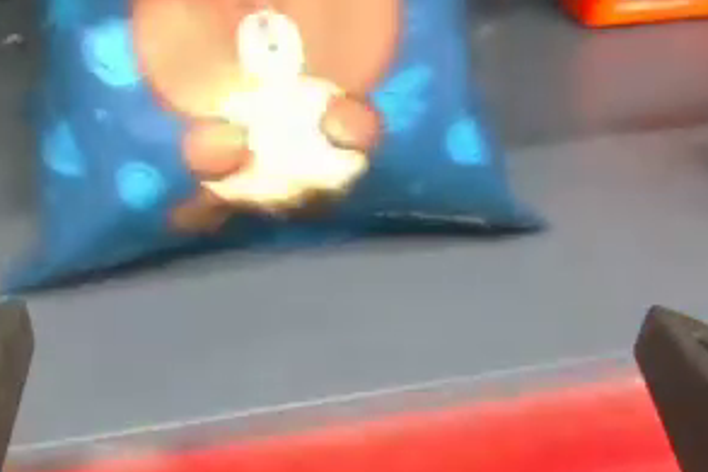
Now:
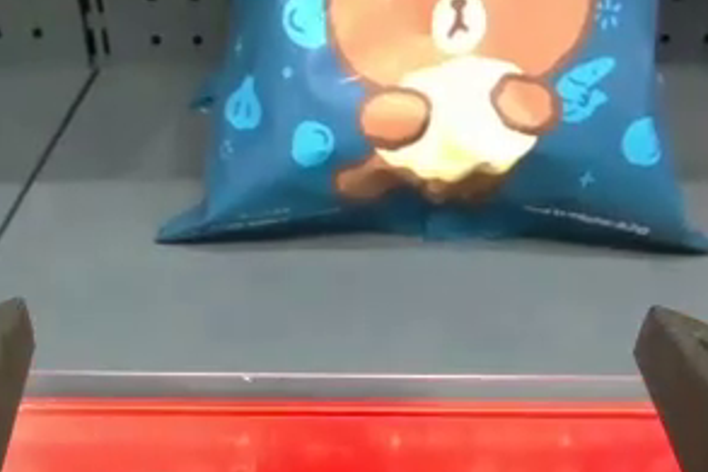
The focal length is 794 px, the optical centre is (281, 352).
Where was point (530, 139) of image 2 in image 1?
[357, 155]
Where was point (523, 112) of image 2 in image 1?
[346, 130]
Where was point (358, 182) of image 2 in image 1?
[195, 217]
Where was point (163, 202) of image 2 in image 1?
[1, 244]
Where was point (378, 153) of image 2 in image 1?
[206, 186]
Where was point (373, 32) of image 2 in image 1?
[184, 64]
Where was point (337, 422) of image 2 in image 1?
out of view
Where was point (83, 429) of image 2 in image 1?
out of view
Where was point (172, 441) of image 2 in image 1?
out of view
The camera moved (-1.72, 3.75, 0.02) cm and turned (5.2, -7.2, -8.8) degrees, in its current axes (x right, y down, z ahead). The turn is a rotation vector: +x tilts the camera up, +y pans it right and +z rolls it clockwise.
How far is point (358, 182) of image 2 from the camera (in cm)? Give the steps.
In image 1: (195, 217)
Lens distortion: small
With the camera's turn undone = (195, 217) rotated by (-5.2, 7.2, 8.8) degrees = (311, 287)
Parallax in y = 287 - 182 = 105 px
Pixels from centre = 287 - 352 = -65 px
Depth = (focal length × move down - pixels from centre × move ahead) / parallax = (794 × 3.75 - (-65) × 0.02) / 105 = (2977.5 - (-1.3)) / 105 = 2978.8 / 105 = 28.4 cm
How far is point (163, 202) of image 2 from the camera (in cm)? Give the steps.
In image 1: (1, 244)
Lens distortion: small
With the camera's turn undone = (1, 244) rotated by (-5.2, 7.2, 8.8) degrees = (124, 287)
Parallax in y = 287 - 202 = 85 px
Pixels from centre = 287 - 352 = -65 px
Depth = (focal length × move down - pixels from centre × move ahead) / parallax = (794 × 3.75 - (-65) × 0.02) / 85 = (2977.5 - (-1.3)) / 85 = 2978.8 / 85 = 35.0 cm
